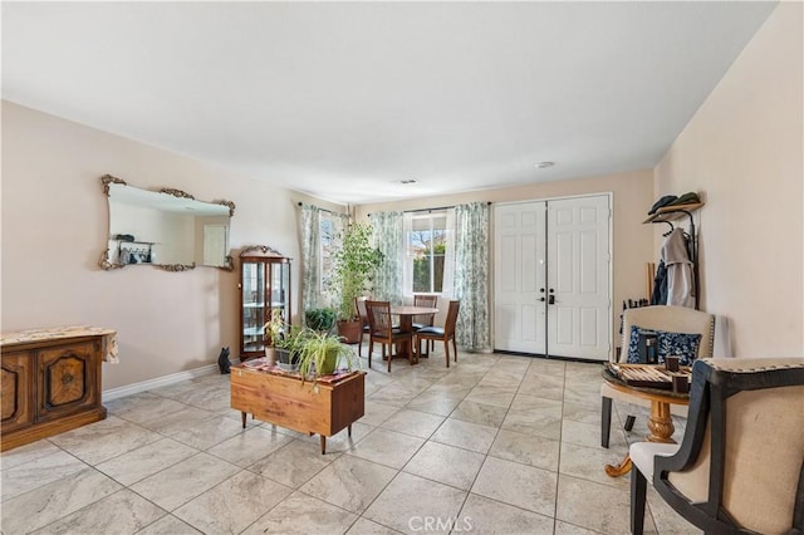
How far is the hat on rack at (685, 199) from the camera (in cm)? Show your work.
Edges: (672, 203), (700, 200)
Physical size ≈ 23.6 cm
Apparent size = √((700 - 672)² + (203 - 200)²) = 28 px
Focal length ≈ 340 px
Distance from the camera = focal length · physical size / apparent size = 340 · 23.6 / 28 = 286.6 cm
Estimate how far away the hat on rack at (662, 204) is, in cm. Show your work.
Edges: (648, 212), (677, 196)
Physical size ≈ 30.9 cm
Apparent size = √((677 - 648)² + (212 - 196)²) = 33 px
Distance from the camera = focal length · physical size / apparent size = 340 · 30.9 / 33 = 318.4 cm
